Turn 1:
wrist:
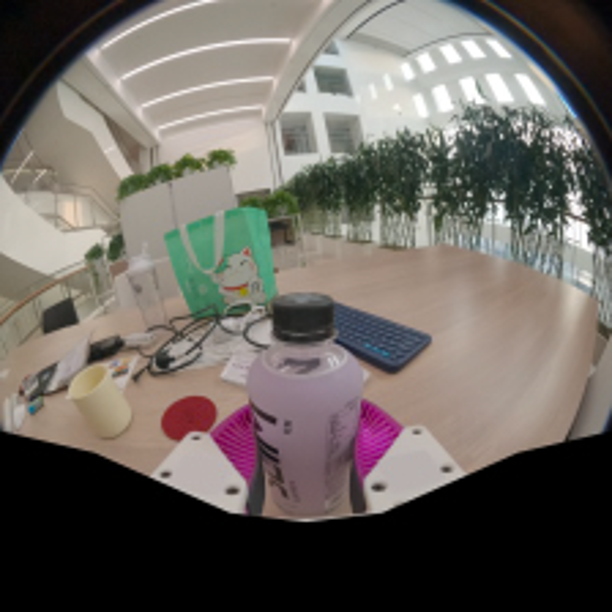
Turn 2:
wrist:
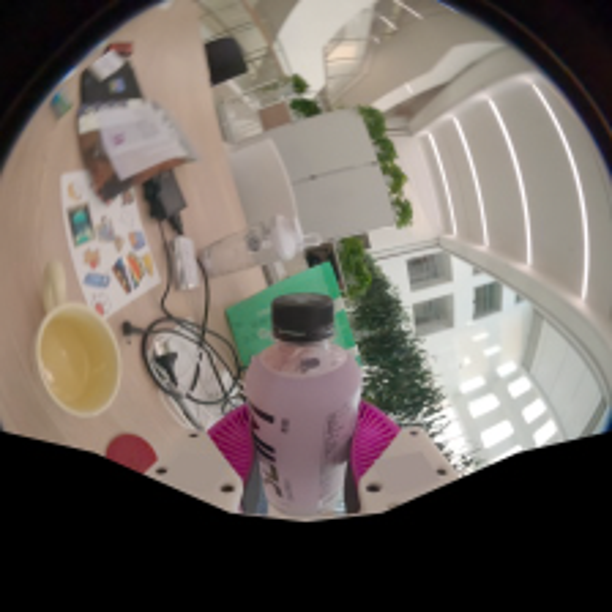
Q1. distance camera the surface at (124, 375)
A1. 228 millimetres

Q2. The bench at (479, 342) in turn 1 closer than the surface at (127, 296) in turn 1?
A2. yes

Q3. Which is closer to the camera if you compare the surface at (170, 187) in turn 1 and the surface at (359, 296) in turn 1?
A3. the surface at (359, 296) in turn 1

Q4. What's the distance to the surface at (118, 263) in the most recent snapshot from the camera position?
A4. 248 millimetres

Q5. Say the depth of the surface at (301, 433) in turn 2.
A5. 89 millimetres

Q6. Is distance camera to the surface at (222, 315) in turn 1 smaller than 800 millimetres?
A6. yes

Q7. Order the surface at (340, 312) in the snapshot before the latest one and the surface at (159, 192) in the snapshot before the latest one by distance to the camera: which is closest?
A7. the surface at (340, 312) in the snapshot before the latest one

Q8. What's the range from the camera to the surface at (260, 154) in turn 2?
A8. 758 millimetres

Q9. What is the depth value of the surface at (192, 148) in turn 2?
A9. 367 millimetres

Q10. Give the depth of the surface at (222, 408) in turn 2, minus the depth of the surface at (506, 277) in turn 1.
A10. -216 millimetres

